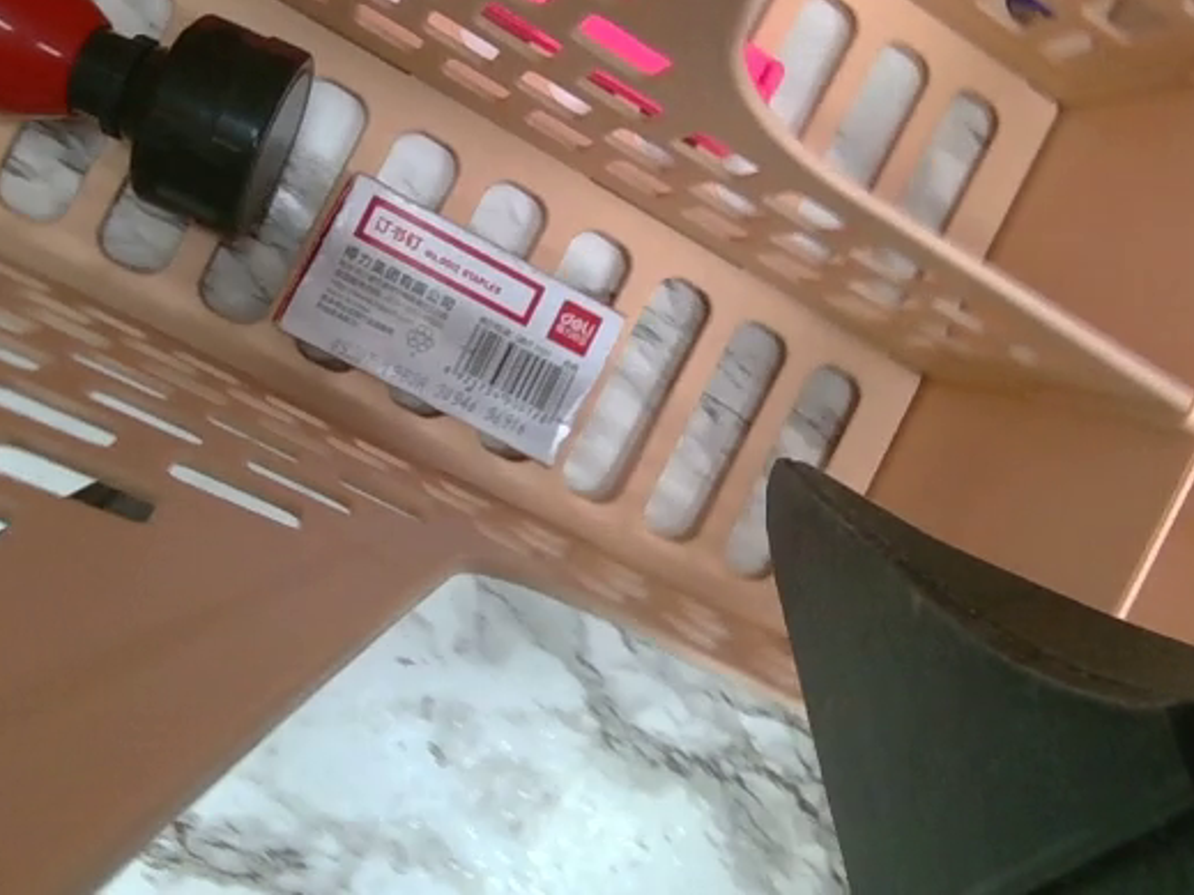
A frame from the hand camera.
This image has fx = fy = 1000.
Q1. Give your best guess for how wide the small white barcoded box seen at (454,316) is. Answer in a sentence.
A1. The small white barcoded box seen at (454,316) is roughly 1.5 inches across.

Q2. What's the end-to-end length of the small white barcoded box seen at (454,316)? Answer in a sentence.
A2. Measured end to end, the small white barcoded box seen at (454,316) is approximately 2.8 inches.

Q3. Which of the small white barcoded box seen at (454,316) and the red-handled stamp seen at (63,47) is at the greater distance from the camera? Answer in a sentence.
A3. As for the small white barcoded box seen at (454,316) and the red-handled stamp seen at (63,47), the farther away is the small white barcoded box.

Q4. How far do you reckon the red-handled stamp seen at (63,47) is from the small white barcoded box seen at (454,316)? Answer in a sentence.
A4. The 3D distance between the red-handled stamp seen at (63,47) and the small white barcoded box seen at (454,316) comes to 3.8 inches.

